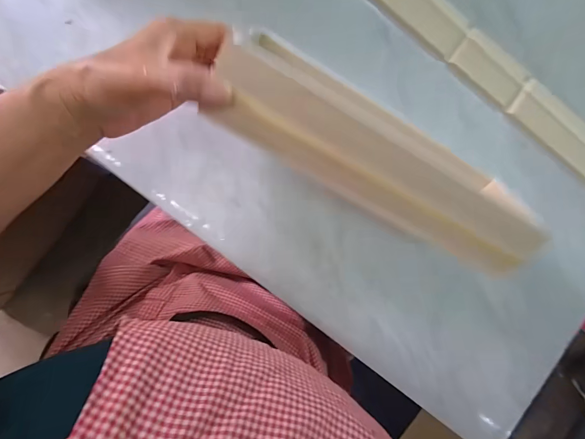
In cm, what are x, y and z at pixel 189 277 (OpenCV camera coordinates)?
(-13.4, 7.5, 41.7)

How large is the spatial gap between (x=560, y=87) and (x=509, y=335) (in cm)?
40.0

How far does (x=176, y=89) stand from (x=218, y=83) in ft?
0.087

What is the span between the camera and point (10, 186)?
0.221m

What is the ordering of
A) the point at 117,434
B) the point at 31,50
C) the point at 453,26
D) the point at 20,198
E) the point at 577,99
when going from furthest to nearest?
the point at 577,99 > the point at 453,26 > the point at 31,50 > the point at 20,198 > the point at 117,434

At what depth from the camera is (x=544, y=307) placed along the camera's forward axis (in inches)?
16.50

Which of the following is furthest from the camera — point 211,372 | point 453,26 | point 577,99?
point 577,99

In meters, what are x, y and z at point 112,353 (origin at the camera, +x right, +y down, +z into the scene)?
(-0.095, 0.070, 0.171)

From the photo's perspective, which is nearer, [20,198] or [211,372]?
[211,372]

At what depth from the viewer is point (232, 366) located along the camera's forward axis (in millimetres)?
199

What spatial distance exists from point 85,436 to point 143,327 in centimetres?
6.6

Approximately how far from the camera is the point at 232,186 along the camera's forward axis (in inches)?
14.42

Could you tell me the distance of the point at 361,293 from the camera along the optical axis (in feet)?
1.264

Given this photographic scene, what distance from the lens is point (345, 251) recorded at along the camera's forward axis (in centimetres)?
38.3

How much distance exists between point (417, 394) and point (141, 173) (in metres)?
0.418

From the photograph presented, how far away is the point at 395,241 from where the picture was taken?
1.257 feet

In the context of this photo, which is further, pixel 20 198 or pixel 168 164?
pixel 168 164

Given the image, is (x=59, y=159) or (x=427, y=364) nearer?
(x=59, y=159)

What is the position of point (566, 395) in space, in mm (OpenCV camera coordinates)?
(355, 227, 415)

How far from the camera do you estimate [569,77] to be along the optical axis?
487 millimetres

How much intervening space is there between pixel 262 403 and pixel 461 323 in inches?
12.52

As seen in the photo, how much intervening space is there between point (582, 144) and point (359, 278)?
1.110 feet

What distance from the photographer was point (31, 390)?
6.70 inches
